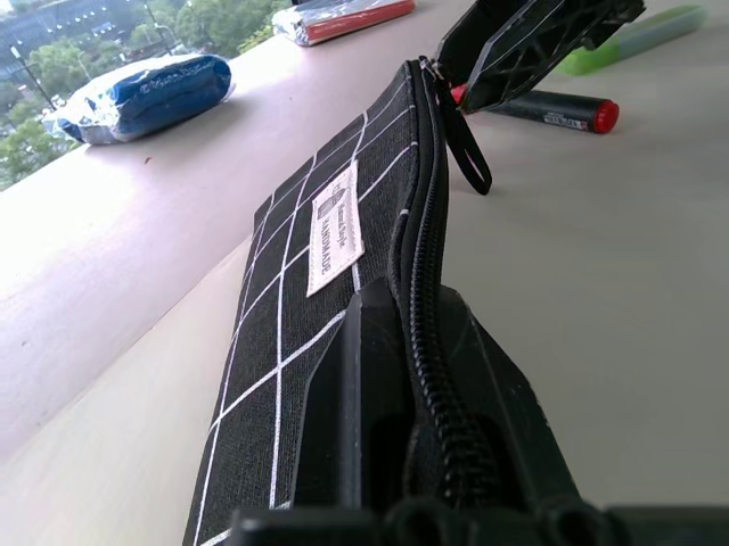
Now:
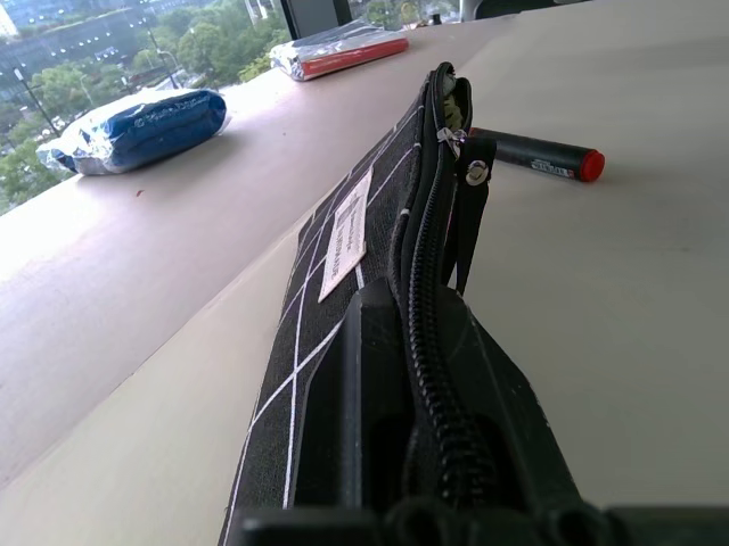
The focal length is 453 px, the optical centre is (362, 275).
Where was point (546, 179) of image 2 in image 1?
[558, 132]
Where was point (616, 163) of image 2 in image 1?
[630, 113]
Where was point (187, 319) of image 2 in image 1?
[203, 275]
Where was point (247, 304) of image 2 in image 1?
hidden
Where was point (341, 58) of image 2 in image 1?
[345, 21]
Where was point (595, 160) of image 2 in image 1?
[609, 111]
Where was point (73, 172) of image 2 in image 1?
[80, 142]
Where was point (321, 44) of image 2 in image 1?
[325, 8]
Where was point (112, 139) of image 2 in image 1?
[118, 105]
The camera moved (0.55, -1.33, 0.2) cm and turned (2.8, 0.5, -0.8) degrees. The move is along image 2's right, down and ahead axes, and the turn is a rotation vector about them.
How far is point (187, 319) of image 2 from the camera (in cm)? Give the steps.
Same point in image 1: (203, 275)
Lens distortion: small
Without the rotation = (203, 275) rotated by (-2.8, -0.5, 0.8) degrees = (198, 295)
Disparity in y = 295 − 319 = -24 px
Pixels from centre = 295 − 275 = 20 px
Depth = (focal length × move down − pixels from centre × move ahead) / disparity = (453 × (-1.33) − 20 × 0.2) / (-24) = (-602.49 − 4) / (-24) = -606.49 / (-24) = 25.3 cm
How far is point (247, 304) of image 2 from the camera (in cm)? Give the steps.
Same point in image 1: hidden, so can't triangulate
Estimated depth ≈ 24.0 cm
